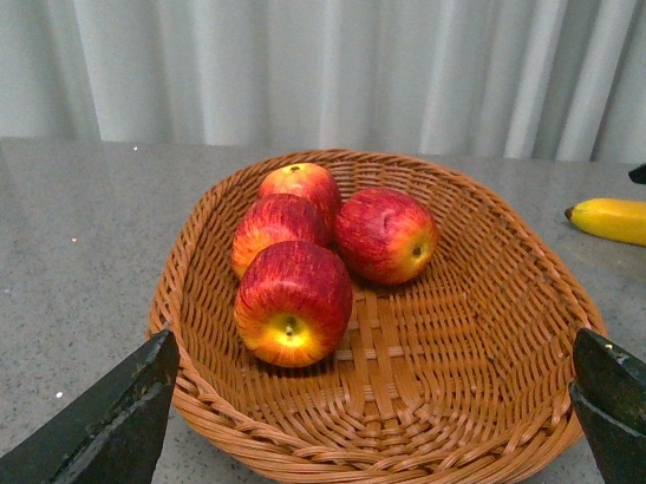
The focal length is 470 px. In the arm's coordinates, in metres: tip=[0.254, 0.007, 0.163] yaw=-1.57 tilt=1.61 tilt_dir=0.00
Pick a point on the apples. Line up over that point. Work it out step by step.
Apples: pixel (293, 303)
Going straight down, the gripper lands: below the image
Offset right in the image ≈ -0.022 m
Offset up in the image ≈ 0.119 m
Image right, in the arm's axes = (cos(yaw), sin(yaw)) = (cos(-1.57), sin(-1.57)) = (0.001, -1.000)
Image up, in the arm's axes = (-sin(yaw), cos(yaw)) = (1.000, 0.001)
Move = offset right × image right + offset up × image up = -0.022 × (0.001, -1.000) + 0.119 × (1.000, 0.001) = (0.119, 0.022) m
Target = tip + move = (0.254, 0.007) + (0.119, 0.022) = (0.373, 0.029) m
Length of the move = √(0.119² + 0.022²) = 0.121 m
Lined up before moving (within 0.02 m)? 0.121 ≥ 0.02, so no
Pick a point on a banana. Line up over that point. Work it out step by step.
Banana: pixel (645, 228)
Going straight down, the gripper lands: below the image
Offset right in the image ≈ 0.292 m
Offset up in the image ≈ 0.307 m
Image right, in the arm's axes = (cos(yaw), sin(yaw)) = (cos(-1.57), sin(-1.57)) = (0.001, -1.000)
Image up, in the arm's axes = (-sin(yaw), cos(yaw)) = (1.000, 0.001)
Move = offset right × image right + offset up × image up = 0.292 × (0.001, -1.000) + 0.307 × (1.000, 0.001) = (0.307, -0.292) m
Target = tip + move = (0.254, 0.007) + (0.307, -0.292) = (0.561, -0.285) m
Length of the move = √(0.307² + (-0.292)²) = 0.424 m
Lined up before moving (within 0.02 m)? 0.424 ≥ 0.02, so no
